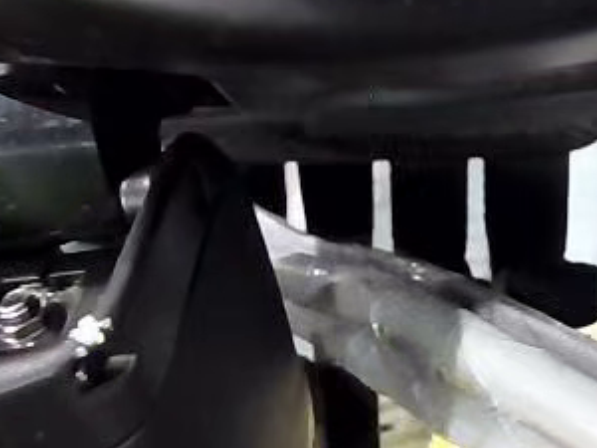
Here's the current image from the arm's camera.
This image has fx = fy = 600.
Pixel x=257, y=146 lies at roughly 3 in from the camera.
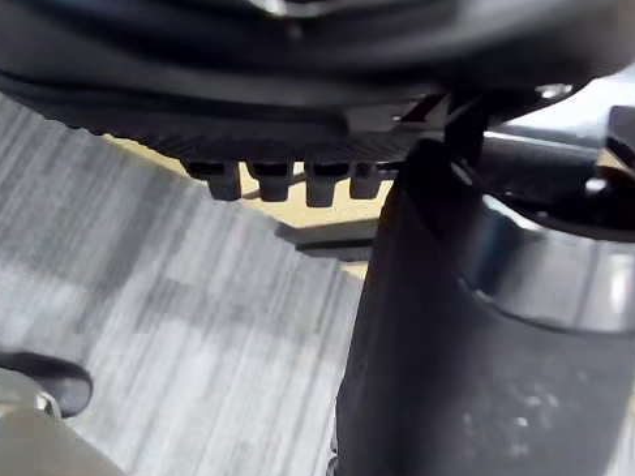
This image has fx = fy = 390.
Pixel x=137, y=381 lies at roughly 24 in from the camera.
